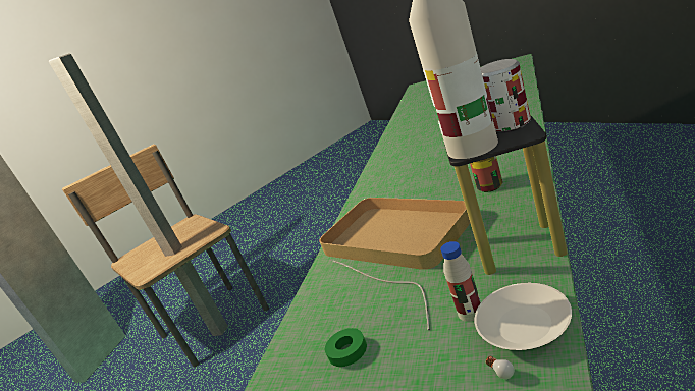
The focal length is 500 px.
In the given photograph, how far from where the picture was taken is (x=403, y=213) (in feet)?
4.03

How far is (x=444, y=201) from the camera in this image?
1142mm

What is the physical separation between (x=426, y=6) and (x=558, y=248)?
0.48 metres

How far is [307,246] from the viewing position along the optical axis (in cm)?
285.8

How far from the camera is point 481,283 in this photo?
89.8 centimetres

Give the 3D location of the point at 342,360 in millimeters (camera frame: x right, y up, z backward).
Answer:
(-6, -271, -838)

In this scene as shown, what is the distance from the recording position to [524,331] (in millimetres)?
758

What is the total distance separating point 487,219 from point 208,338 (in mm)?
1742

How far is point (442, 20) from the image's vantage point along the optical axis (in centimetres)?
72.2

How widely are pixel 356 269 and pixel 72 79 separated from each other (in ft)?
4.64

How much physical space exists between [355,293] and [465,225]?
0.909 ft

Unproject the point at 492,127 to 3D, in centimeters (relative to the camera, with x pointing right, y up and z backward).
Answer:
(23.9, 11.1, -81.1)

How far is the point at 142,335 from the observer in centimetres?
264.9

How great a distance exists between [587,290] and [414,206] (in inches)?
38.38

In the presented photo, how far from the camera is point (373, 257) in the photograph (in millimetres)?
1077

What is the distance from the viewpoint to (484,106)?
78.8cm

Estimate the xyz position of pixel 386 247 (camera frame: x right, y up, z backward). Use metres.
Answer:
(0.088, -0.116, -1.115)

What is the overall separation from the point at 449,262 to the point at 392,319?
0.18 metres
